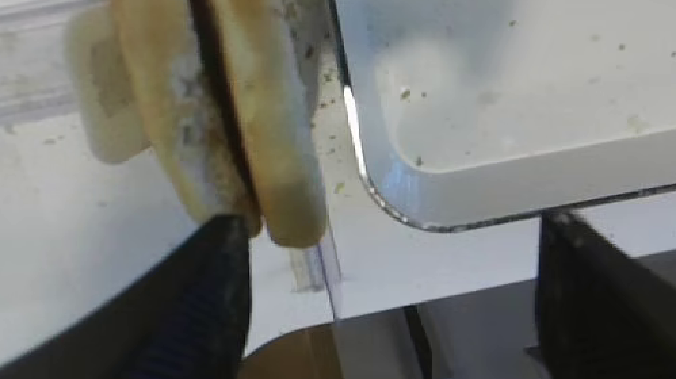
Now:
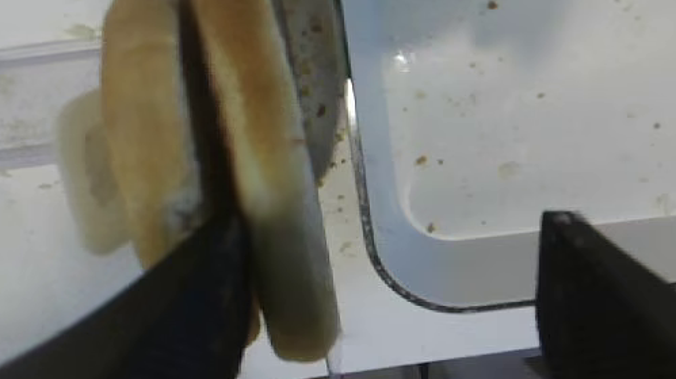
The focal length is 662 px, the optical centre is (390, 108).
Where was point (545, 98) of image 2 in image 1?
[516, 25]
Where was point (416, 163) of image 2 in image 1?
[401, 97]
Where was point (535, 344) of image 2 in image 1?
[528, 275]
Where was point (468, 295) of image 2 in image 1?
[458, 216]
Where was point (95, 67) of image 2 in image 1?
hidden
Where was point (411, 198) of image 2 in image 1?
[398, 132]
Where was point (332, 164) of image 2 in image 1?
[322, 105]
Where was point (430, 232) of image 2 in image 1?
[418, 165]
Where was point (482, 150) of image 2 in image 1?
[463, 81]
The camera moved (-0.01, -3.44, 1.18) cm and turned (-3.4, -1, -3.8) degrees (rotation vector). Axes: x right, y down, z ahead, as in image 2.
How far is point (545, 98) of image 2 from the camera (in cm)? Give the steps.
Match in image 1: (516, 25)
Lens distortion: small
Without the rotation = (516, 25) rotated by (3.4, 1, 3.8) degrees = (536, -7)
Shift in y = -7 − 98 = -105 px
Pixels from centre = -7 − 108 = -115 px
Depth = (focal length × move down − pixels from centre × move ahead) ÷ shift = (662 × (-3.44) − (-115) × 1.18) ÷ (-105) = (-2277.28 − (-135.7)) ÷ (-105) = -2141.58 ÷ (-105) = 20.4 cm
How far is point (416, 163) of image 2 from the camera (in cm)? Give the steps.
Match in image 1: (401, 97)
Lens distortion: small
Without the rotation = (401, 97) rotated by (3.4, 1, 3.8) degrees = (415, 59)
Shift in y = 59 − 163 = -104 px
Pixels from centre = 59 − 108 = -49 px
Depth = (focal length × move down − pixels from centre × move ahead) ÷ shift = (662 × (-3.44) − (-49) × 1.18) ÷ (-104) = (-2277.28 − (-57.82)) ÷ (-104) = -2219.46 ÷ (-104) = 21.3 cm
